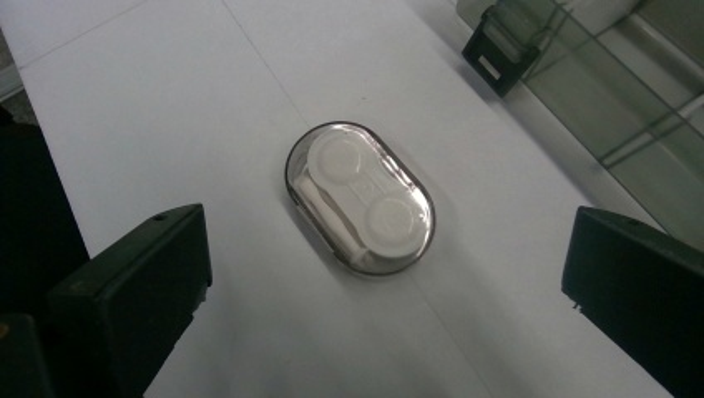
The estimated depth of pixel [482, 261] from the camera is 13.9 centimetres.
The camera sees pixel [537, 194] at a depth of 14.4 centimetres.
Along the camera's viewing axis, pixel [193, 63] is 17.7 centimetres out.
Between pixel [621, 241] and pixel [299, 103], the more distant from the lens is pixel [299, 103].
